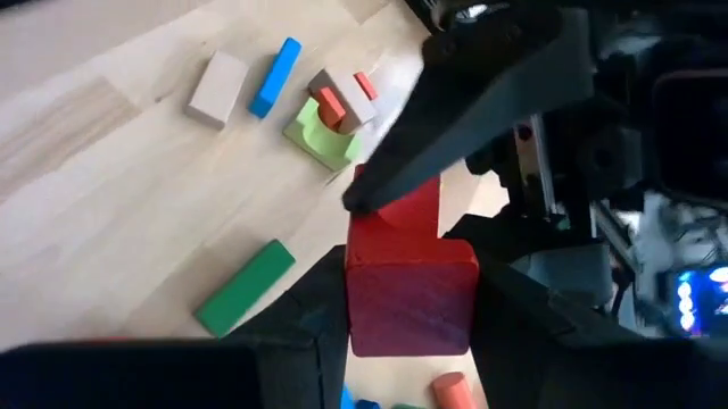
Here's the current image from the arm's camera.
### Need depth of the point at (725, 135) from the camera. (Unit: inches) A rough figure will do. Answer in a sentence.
The range from the camera to the point at (725, 135) is 4 inches.

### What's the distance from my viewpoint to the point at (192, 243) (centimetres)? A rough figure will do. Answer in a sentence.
The point at (192, 243) has a depth from the camera of 26 centimetres.

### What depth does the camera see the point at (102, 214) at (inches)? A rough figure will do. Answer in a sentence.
Measured from the camera, the point at (102, 214) is 9 inches away.

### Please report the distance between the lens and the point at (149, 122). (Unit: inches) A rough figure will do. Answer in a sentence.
The point at (149, 122) appears at a camera distance of 10 inches.

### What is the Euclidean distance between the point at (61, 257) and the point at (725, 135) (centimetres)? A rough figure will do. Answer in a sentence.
A straight line from the point at (61, 257) to the point at (725, 135) would be 31 centimetres long.

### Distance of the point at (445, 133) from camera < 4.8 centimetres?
No.

